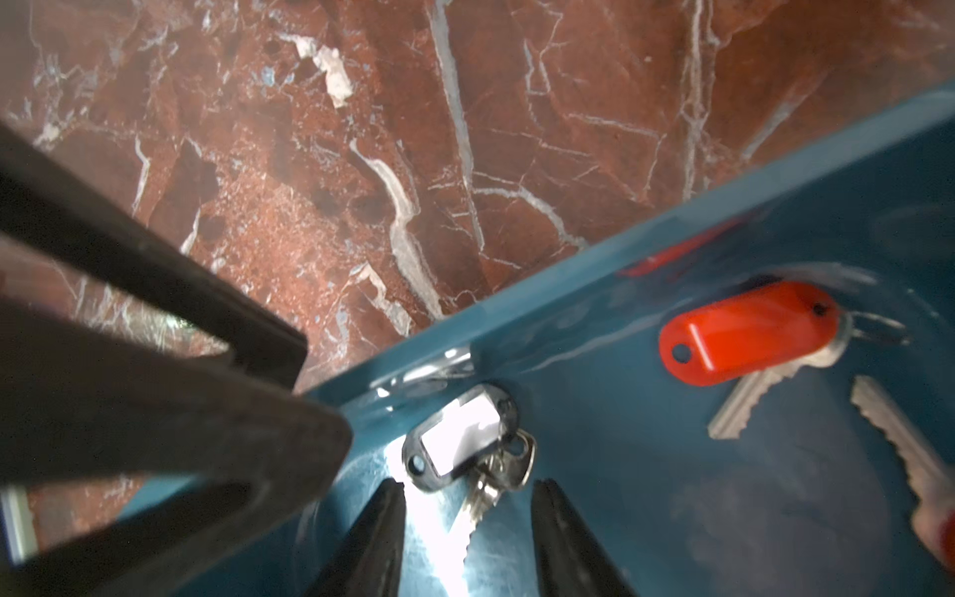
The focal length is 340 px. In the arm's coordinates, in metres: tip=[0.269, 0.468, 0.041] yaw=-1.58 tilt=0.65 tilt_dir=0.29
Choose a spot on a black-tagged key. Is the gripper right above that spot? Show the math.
Black-tagged key: pixel (460, 439)
Where the gripper would land: (482, 467)
Gap right in the image: about -0.007 m
Gap up in the image: about 0.008 m
Image right, in the arm's axes = (cos(yaw), sin(yaw)) = (cos(-1.58), sin(-1.58)) = (-0.009, -1.000)
Image up, in the arm's axes = (-sin(yaw), cos(yaw)) = (1.000, -0.009)
Move = gap right * image right + gap up * image up = -0.007 * (-0.009, -1.000) + 0.008 * (1.000, -0.009) = (0.008, 0.007) m
New position = tip + move = (0.269, 0.468) + (0.008, 0.007) = (0.277, 0.475) m
Length of the move = sqrt(0.008^2 + 0.007^2) = 0.011 m
Lined up (within 0.02 m)? 0.011 < 0.02, so yes
